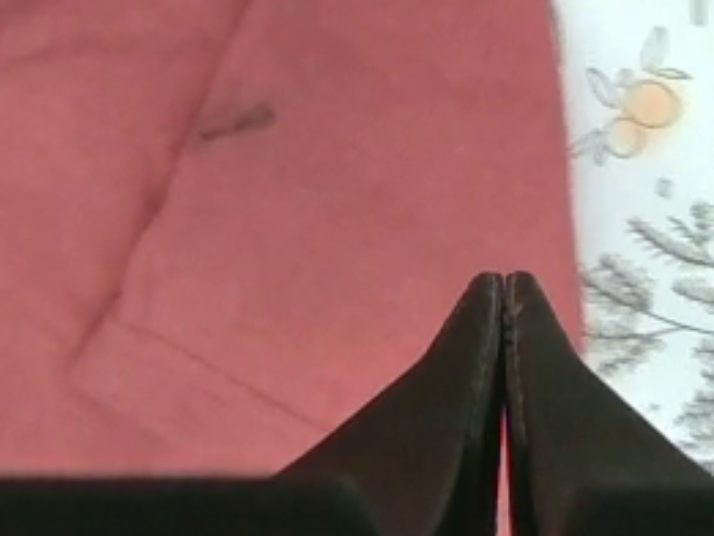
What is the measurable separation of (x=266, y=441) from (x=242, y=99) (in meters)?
0.088

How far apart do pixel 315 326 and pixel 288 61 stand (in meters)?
0.065

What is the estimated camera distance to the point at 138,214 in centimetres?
24.8

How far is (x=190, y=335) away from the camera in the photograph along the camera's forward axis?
10.21 inches

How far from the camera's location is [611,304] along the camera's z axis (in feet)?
0.869

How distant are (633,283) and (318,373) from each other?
0.080 m

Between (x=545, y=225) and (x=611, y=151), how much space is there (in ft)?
0.078

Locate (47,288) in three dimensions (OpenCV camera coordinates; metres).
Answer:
(-0.068, 0.004, 0.253)

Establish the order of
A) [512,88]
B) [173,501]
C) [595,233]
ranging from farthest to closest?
1. [595,233]
2. [512,88]
3. [173,501]

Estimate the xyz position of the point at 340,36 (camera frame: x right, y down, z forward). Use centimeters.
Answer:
(-0.3, -4.9, 22.8)

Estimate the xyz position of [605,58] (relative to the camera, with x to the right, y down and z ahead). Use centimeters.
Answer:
(5.7, -4.8, 23.8)

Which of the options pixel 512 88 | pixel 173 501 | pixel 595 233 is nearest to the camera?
pixel 173 501

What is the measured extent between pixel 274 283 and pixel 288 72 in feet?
0.166

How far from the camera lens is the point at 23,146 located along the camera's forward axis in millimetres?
239

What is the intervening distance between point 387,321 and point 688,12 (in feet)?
0.330

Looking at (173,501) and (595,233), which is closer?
(173,501)

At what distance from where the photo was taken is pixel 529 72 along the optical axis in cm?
23.2

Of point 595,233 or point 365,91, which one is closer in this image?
point 365,91

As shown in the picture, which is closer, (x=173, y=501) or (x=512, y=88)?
(x=173, y=501)

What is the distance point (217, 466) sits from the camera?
27.7 cm

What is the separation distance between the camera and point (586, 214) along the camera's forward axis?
0.836ft

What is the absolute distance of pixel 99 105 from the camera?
0.774ft

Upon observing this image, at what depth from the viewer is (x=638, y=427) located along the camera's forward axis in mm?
90
